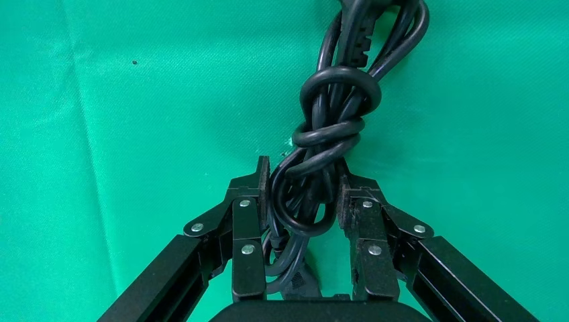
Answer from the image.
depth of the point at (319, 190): 0.153 meters
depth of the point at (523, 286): 0.191 meters
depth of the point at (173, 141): 0.206 meters
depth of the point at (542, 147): 0.168 meters
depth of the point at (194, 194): 0.215 meters
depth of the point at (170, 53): 0.192 meters
